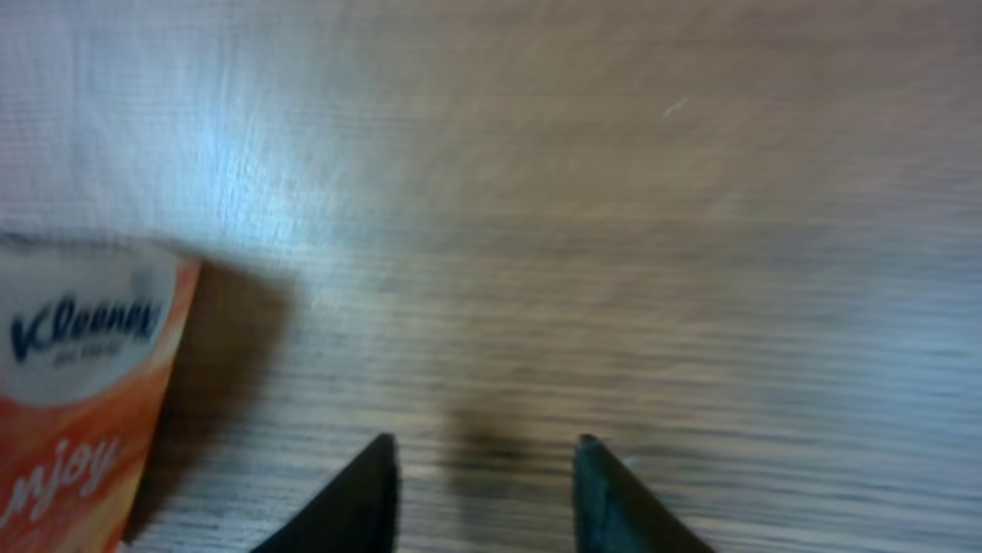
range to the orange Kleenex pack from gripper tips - 3 inches
